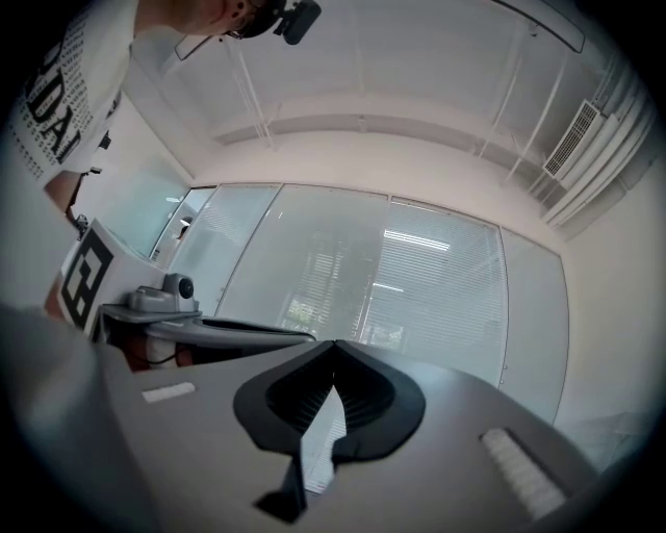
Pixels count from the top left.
- Guess how far point (429,214) is from the lens. Measure in feet. Digits only.
= 4.0
- I'd like to know the distance between point (429,214) and point (219,193). Measure in feet. Digits only.
= 8.4
- Would you say point (219,193) is behind point (319,319), depth-wise, from the camera's view?
= yes
